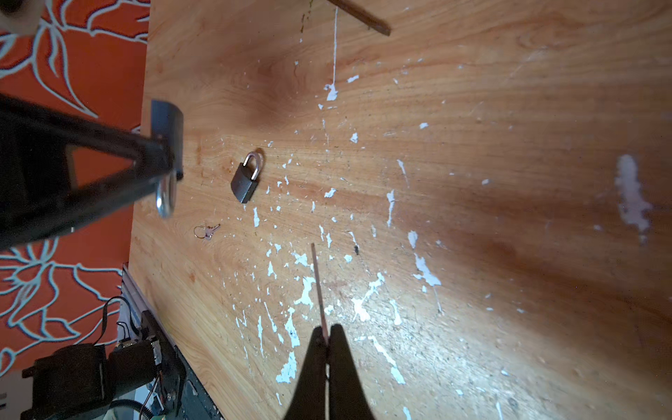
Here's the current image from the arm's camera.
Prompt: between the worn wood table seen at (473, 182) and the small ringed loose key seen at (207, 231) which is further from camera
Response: Farther: the small ringed loose key

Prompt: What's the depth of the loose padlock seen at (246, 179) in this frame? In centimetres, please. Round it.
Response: Close to 25 centimetres.

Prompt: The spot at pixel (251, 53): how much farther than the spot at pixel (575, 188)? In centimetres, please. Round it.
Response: The spot at pixel (251, 53) is farther by 16 centimetres.

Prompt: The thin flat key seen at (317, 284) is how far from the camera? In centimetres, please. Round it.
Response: 19 centimetres or so.

